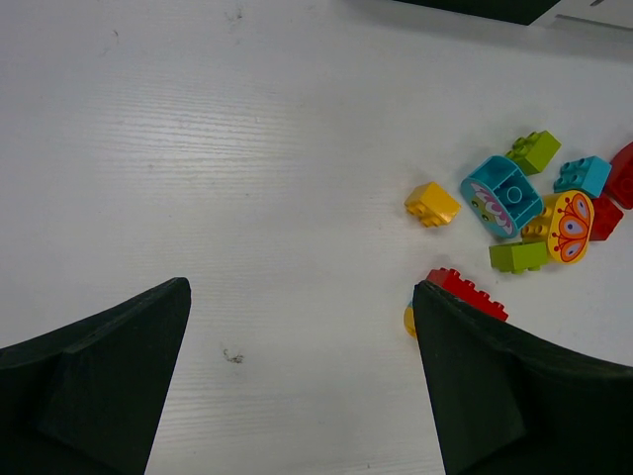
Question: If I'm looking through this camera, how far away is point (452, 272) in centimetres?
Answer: Depth: 30.5 cm.

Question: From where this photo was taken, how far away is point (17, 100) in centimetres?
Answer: Its depth is about 28.2 cm.

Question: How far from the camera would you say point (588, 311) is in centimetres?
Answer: 35.6 cm.

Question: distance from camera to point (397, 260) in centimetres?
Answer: It's roughly 32.6 cm from the lens.

